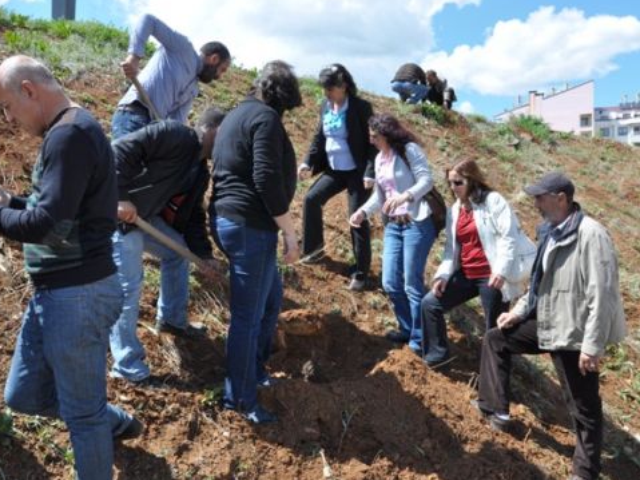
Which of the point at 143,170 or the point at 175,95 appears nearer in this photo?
the point at 143,170

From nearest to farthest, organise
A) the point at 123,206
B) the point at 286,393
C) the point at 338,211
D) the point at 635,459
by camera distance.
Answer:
the point at 123,206
the point at 286,393
the point at 635,459
the point at 338,211

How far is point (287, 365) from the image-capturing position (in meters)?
4.46

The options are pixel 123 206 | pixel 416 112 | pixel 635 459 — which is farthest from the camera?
pixel 416 112

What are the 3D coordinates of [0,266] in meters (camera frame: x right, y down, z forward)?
(-1.99, 0.17, 4.01)

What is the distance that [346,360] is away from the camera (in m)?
4.79

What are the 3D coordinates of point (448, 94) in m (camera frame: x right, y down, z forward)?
(2.67, -3.03, 13.76)

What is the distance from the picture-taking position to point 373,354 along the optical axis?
4.84 m

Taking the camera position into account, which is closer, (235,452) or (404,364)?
(235,452)

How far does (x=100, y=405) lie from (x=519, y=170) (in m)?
10.4

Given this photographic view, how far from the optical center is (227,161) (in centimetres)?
342

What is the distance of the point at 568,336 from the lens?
3698 millimetres

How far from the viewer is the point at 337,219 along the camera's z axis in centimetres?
706

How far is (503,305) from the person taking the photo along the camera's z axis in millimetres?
4460

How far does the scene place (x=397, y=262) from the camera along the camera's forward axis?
488 centimetres

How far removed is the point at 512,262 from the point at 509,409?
1.03 metres

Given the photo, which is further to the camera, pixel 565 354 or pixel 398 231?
pixel 398 231

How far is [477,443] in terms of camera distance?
412 centimetres

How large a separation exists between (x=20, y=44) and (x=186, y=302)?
4.77 meters

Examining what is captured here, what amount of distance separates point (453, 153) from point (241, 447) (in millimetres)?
8352

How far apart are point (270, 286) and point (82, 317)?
132 cm

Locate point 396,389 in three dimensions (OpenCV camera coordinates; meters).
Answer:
(0.49, 0.97, 4.29)

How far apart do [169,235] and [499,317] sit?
218 cm
